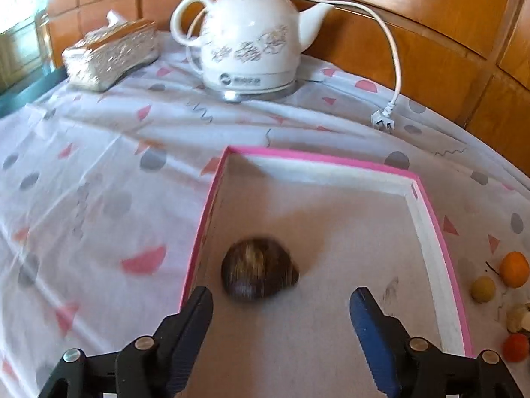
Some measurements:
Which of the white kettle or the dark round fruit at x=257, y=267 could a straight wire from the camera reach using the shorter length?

the dark round fruit

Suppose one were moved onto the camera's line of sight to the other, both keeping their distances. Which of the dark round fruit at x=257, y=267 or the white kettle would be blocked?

the white kettle

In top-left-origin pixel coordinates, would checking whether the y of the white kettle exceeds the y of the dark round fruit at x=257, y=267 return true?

no

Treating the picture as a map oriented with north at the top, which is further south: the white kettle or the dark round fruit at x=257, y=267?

the dark round fruit

